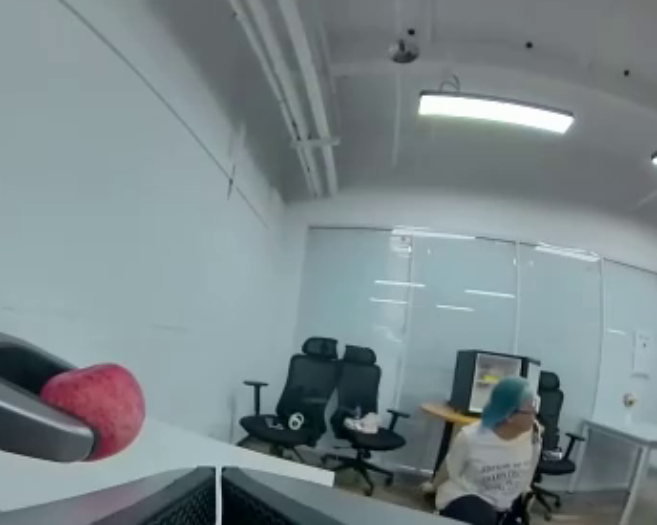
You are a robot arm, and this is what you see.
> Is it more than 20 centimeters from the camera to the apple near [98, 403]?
no
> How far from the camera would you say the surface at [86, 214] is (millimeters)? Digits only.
784
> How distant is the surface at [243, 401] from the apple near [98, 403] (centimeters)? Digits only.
237
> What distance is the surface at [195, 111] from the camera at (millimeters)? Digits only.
1473
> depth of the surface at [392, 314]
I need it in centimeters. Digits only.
286
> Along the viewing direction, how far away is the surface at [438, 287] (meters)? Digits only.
2.90
